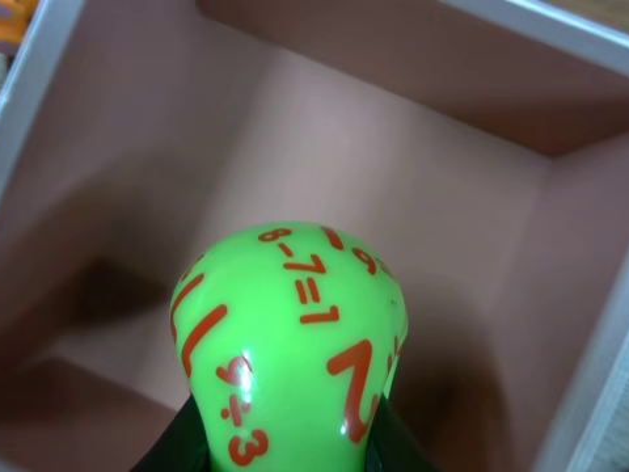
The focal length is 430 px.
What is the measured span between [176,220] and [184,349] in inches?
5.73

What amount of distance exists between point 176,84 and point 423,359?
0.181m

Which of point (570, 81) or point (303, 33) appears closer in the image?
point (570, 81)

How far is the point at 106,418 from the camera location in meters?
0.175

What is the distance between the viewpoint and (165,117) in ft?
0.682

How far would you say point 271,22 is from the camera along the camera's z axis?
0.197 m

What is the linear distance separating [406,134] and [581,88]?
80 millimetres

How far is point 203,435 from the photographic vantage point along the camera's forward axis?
0.208 ft

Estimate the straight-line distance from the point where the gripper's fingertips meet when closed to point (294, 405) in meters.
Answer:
0.031

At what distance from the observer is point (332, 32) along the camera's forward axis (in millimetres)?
180

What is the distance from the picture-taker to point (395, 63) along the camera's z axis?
0.182m

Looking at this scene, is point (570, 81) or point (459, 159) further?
point (459, 159)

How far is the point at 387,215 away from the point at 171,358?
0.422 feet

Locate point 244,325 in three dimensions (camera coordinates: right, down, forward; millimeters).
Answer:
(-12, 15, 69)

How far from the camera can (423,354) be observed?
208 millimetres

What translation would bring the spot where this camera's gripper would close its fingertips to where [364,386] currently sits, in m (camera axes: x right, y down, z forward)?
(0.013, -0.010, -0.025)

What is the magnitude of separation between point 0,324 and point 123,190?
7.6 centimetres

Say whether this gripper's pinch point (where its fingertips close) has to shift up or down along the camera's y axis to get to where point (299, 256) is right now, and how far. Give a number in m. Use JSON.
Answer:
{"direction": "up", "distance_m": 0.031}

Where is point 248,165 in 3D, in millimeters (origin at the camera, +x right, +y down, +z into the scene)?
(-33, -35, 211)

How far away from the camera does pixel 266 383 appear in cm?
6.5

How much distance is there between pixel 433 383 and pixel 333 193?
10.4cm

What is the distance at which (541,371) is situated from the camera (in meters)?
0.160

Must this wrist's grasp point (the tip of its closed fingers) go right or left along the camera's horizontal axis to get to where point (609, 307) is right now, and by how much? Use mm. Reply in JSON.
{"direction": "right", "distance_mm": 96}

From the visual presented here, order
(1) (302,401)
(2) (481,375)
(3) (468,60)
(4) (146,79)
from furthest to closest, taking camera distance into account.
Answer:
(2) (481,375)
(4) (146,79)
(3) (468,60)
(1) (302,401)

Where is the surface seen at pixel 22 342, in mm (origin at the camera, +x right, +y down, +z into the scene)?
(-122, 45, 171)

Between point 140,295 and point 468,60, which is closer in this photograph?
point 468,60

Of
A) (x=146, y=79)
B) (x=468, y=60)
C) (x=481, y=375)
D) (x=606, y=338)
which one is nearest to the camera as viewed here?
(x=606, y=338)
